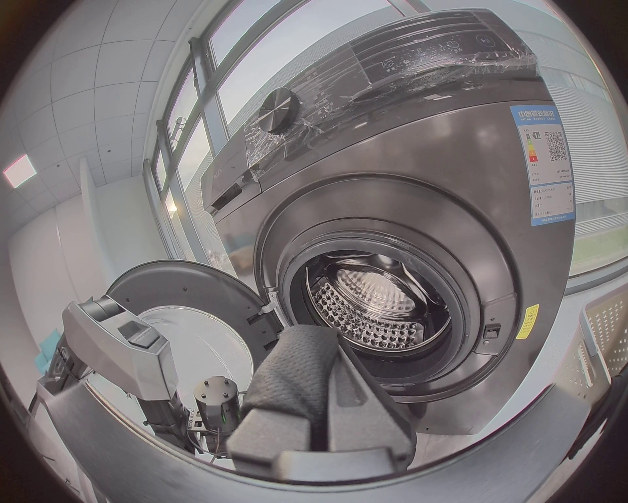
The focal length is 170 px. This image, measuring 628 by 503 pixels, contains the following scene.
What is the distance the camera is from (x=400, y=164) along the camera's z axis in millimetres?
138

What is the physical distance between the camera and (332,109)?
13.9cm

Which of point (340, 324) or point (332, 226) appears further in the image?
point (340, 324)

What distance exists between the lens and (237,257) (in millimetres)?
362

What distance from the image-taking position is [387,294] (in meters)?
0.523

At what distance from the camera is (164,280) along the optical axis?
0.798 ft

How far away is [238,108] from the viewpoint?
99.4cm

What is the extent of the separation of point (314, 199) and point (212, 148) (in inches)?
54.89

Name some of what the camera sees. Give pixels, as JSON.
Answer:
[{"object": "cloth", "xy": [291, 376]}]

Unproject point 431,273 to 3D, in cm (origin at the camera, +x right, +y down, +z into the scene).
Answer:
(12.9, 2.5, 16.3)

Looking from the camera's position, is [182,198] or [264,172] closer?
[264,172]

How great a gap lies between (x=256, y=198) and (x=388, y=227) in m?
0.196

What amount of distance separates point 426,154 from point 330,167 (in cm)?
9.7

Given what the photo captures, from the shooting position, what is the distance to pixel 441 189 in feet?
0.421

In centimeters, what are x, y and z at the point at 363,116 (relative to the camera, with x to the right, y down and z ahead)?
(4.7, -12.7, 13.2)

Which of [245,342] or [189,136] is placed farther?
[189,136]

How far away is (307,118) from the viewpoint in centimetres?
15.6

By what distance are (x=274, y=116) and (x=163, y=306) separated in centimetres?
36.0
